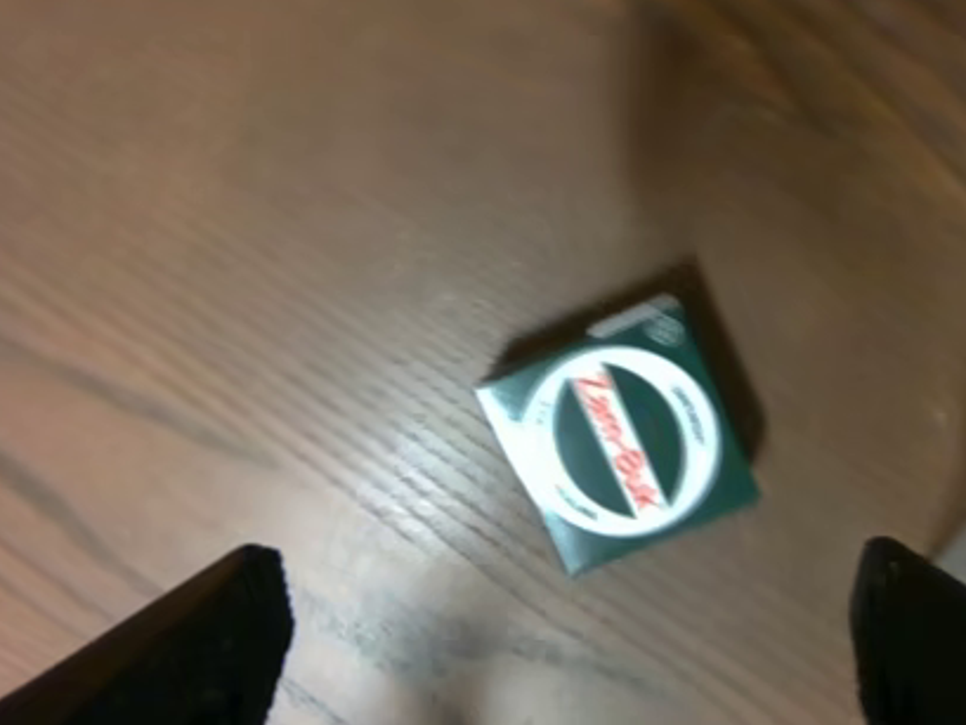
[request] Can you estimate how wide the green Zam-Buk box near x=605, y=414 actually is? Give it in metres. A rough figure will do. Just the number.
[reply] 0.06
